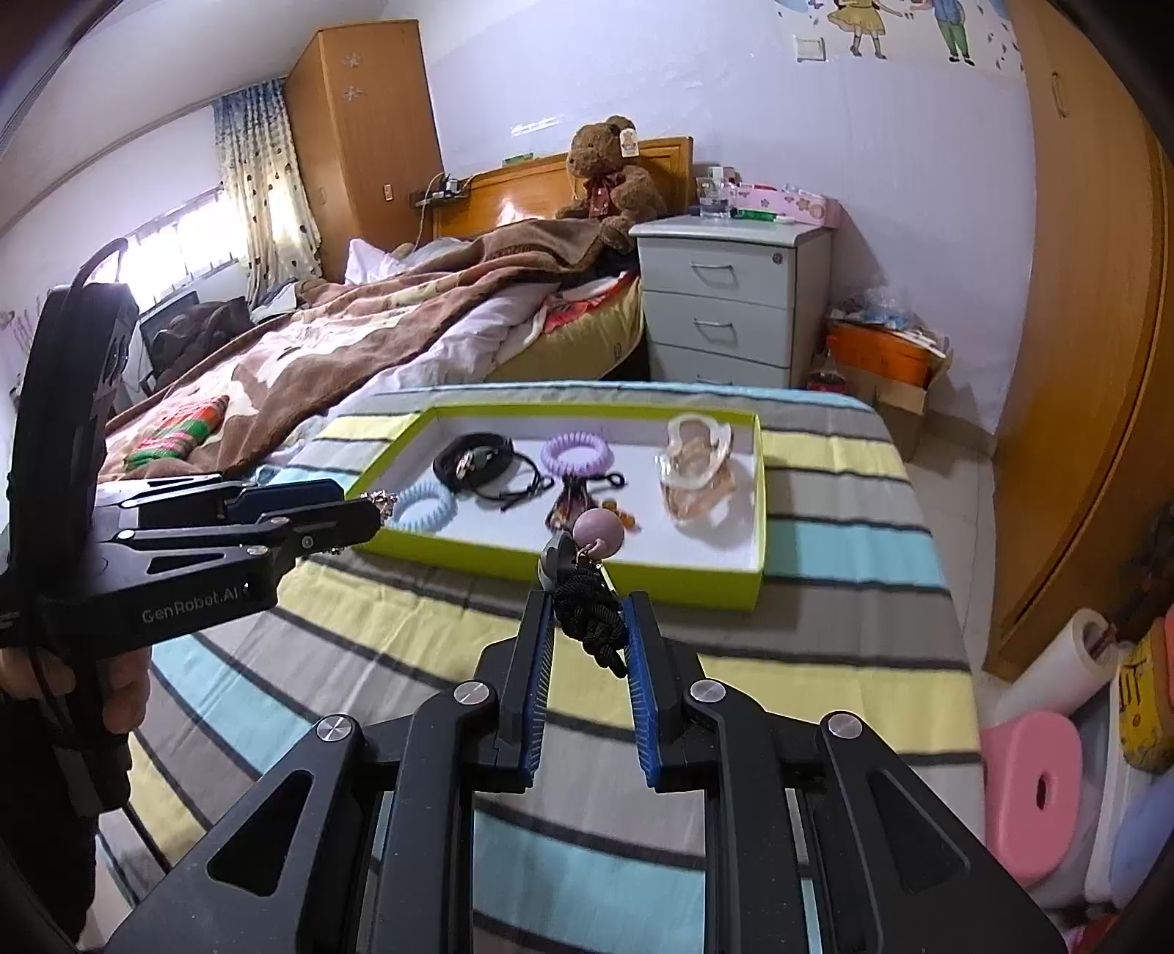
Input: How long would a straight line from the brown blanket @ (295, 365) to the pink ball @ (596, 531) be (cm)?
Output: 96.1
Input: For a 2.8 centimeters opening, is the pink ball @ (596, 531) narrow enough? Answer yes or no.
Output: Yes.
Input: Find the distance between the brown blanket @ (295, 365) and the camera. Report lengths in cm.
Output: 80.1
